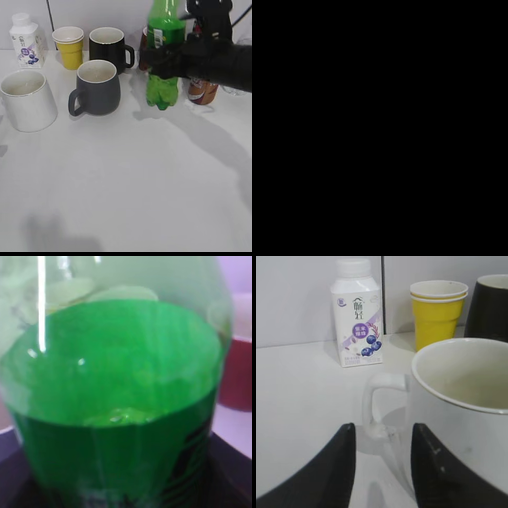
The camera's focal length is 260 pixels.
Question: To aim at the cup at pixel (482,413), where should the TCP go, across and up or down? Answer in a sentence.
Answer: Centering the claw on the cup at pixel (482,413) means moving it 44 mm right and 18 mm up.

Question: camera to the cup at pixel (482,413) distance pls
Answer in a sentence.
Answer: The range from the camera to the cup at pixel (482,413) is 115 mm.

